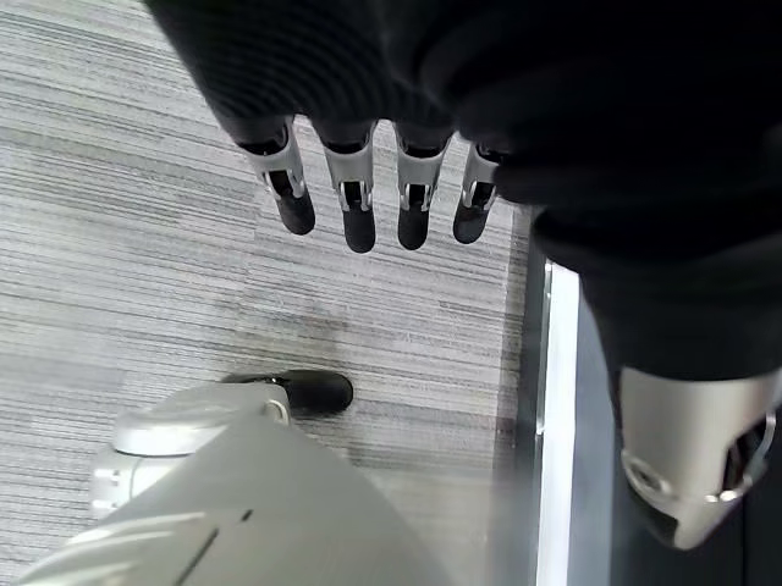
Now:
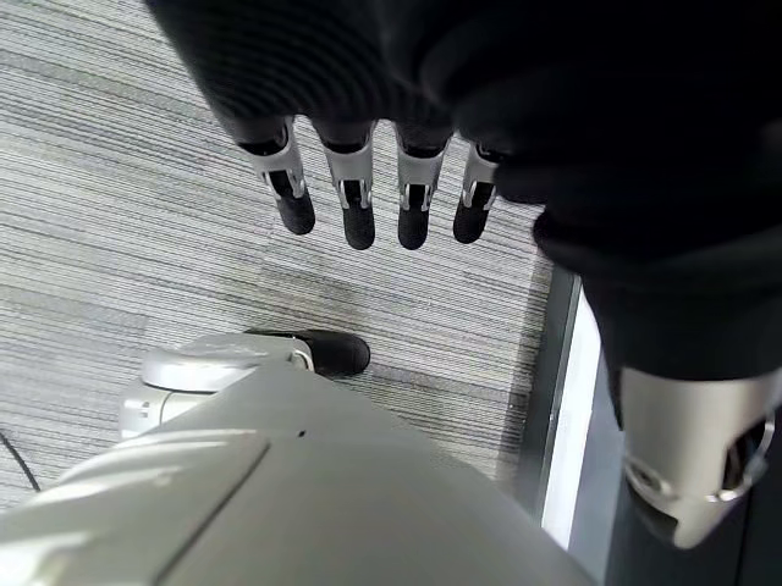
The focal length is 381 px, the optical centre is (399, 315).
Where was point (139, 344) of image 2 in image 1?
[117, 399]
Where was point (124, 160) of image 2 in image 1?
[98, 219]
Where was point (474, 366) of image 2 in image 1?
[458, 394]
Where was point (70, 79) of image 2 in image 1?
[43, 146]
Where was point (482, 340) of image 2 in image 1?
[463, 366]
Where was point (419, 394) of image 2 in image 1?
[405, 427]
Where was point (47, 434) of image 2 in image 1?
[23, 500]
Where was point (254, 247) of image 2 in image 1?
[231, 293]
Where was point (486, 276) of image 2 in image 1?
[462, 304]
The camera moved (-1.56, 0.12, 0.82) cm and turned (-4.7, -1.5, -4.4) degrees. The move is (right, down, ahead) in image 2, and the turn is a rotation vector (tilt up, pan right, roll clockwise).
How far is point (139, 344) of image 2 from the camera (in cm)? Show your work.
Same point in image 1: (117, 399)
Lens distortion: small
Without the rotation = (117, 399) rotated by (4.7, 1.5, 4.4) degrees = (131, 345)
Parallax in x = 131 − 139 = -8 px, too small to triangulate
Depth by eye ≈ 47.1 cm
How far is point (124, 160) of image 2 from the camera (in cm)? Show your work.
Same point in image 1: (98, 219)
Lens distortion: small
Without the rotation = (98, 219) rotated by (4.7, 1.5, 4.4) degrees = (116, 164)
Parallax in x = 116 − 124 = -8 px, too small to triangulate
Depth by eye ≈ 47.0 cm
